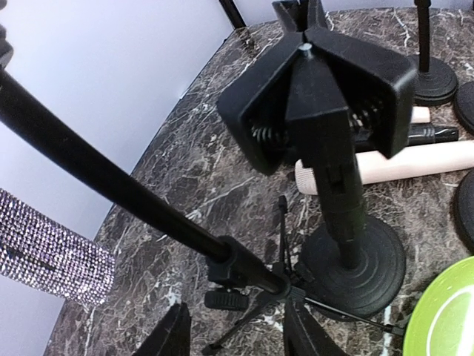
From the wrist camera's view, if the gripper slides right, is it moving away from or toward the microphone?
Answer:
Away from.
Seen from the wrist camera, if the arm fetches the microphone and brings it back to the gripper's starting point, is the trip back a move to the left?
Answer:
No.
